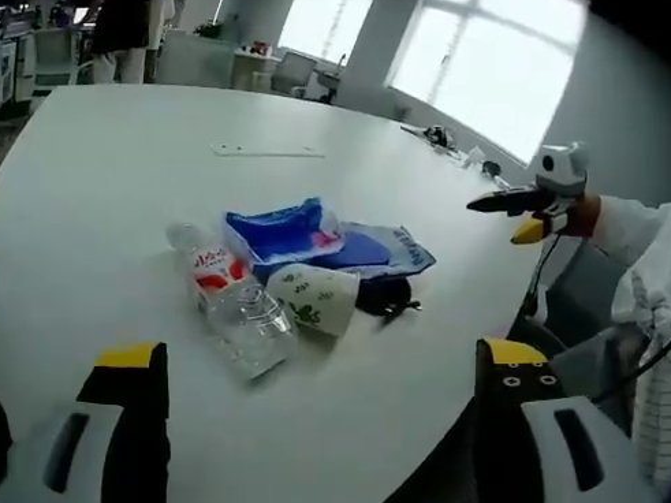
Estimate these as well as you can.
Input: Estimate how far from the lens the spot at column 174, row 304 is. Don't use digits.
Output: twenty-five centimetres
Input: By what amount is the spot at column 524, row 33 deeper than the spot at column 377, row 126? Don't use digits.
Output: twenty-six centimetres
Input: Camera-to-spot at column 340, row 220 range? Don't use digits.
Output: forty-eight centimetres
